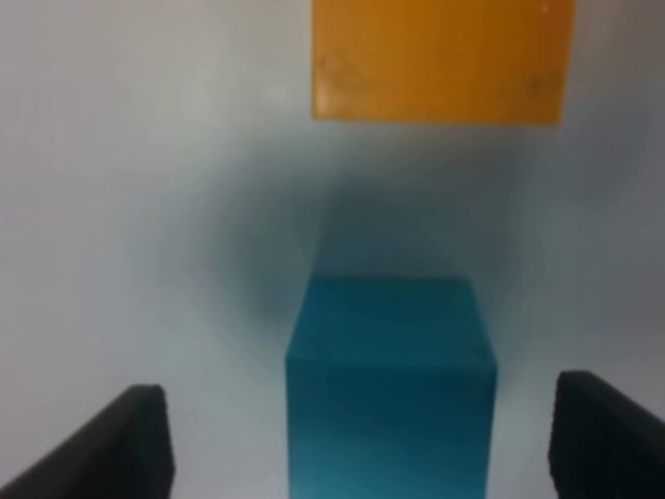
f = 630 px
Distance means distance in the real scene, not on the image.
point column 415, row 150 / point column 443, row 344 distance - 44 millimetres
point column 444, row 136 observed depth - 135 millimetres
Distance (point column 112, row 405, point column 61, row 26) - 78 millimetres
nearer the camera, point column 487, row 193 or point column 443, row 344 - point column 443, row 344
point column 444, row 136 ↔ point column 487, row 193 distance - 16 millimetres
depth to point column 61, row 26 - 130 millimetres
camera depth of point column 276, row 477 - 159 millimetres
